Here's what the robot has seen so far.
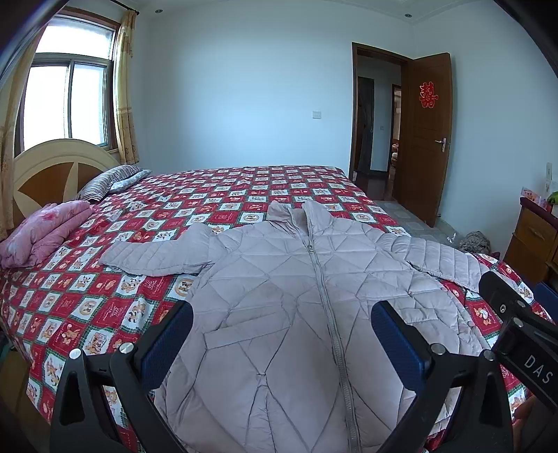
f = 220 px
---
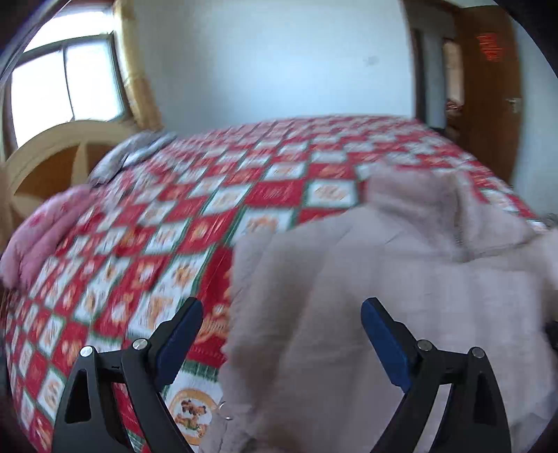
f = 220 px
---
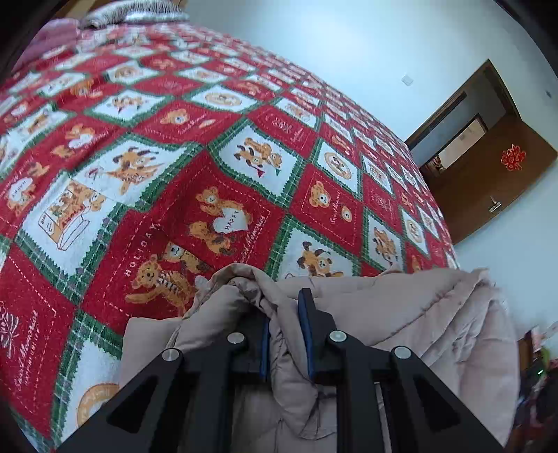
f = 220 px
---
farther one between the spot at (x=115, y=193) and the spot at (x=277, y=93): the spot at (x=277, y=93)
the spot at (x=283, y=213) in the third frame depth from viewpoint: 0.19 m
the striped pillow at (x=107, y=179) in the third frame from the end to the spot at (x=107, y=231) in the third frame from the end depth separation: 0.47 m
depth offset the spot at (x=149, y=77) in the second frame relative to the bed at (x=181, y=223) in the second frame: 0.94 m
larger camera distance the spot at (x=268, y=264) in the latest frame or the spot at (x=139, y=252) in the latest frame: the spot at (x=268, y=264) in the latest frame
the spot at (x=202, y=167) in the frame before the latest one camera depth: 0.59 m
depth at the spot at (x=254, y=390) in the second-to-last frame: 0.12 m
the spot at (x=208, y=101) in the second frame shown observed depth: 1.76 m
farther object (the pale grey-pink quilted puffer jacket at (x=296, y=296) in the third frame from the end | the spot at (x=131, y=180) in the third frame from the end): the spot at (x=131, y=180) in the third frame from the end
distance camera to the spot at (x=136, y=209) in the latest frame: 0.11 m
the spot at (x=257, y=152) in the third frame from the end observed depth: 2.29 m
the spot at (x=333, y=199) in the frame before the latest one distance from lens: 0.33 m
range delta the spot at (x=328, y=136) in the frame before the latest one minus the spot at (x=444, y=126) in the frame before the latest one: -1.98 m
